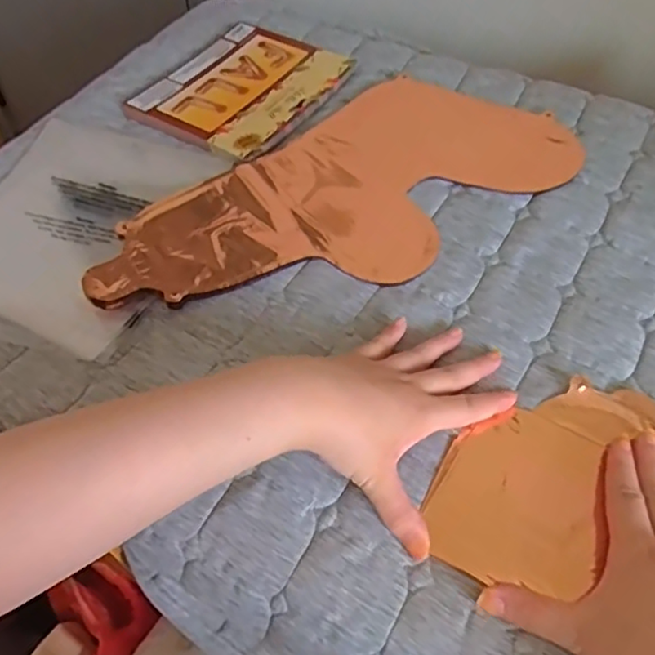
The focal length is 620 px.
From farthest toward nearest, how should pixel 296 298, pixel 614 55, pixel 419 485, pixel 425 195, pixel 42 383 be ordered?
pixel 614 55, pixel 425 195, pixel 296 298, pixel 42 383, pixel 419 485

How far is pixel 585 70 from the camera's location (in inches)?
33.77

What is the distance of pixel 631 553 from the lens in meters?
0.349

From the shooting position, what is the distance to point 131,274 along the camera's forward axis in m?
0.499

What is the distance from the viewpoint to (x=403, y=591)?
0.369 meters

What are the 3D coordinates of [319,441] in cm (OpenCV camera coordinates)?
(-0.5, 6.7, 36.5)

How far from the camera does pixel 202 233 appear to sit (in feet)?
1.732

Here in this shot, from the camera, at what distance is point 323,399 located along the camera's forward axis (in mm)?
364

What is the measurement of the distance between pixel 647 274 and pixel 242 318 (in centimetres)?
32.8

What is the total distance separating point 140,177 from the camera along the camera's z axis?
57.5 centimetres

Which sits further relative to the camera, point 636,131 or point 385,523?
point 636,131

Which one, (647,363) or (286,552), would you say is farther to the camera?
(647,363)

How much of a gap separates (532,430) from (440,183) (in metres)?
0.254

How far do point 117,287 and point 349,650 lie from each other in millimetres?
310

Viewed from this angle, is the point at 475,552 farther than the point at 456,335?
No

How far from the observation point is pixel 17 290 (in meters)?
0.506

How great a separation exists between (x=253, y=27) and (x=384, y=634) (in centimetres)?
66.6

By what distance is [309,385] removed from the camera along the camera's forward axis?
1.179ft

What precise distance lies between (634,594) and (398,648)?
0.429ft

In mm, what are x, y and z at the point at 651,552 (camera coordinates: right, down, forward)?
(180, 125, 346)

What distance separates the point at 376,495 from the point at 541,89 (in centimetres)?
47.6

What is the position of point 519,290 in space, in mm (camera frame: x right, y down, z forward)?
(154, -30, 501)

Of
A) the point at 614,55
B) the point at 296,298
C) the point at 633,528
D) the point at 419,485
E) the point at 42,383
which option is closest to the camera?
the point at 633,528
